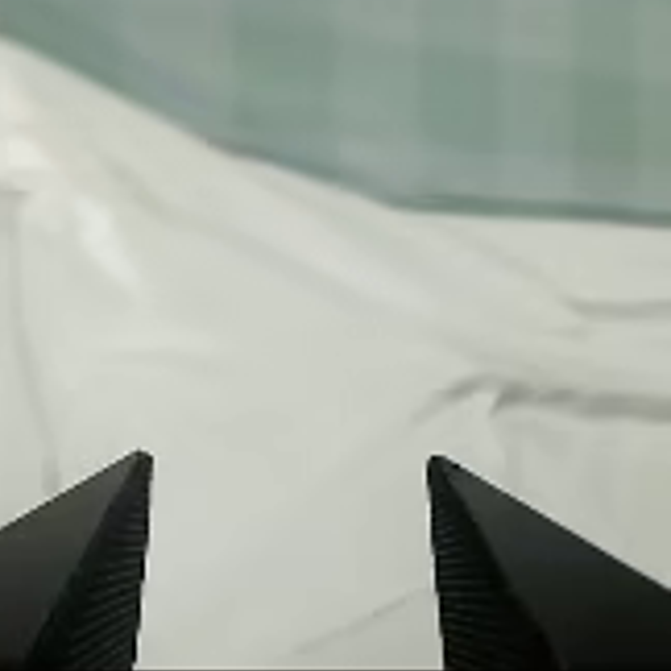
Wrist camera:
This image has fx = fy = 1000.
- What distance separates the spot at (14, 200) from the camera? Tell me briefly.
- About 28.9 centimetres.
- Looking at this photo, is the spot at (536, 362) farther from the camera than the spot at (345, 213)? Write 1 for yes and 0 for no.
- 1
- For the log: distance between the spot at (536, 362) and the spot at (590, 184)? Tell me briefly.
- Close to 7.7 centimetres.
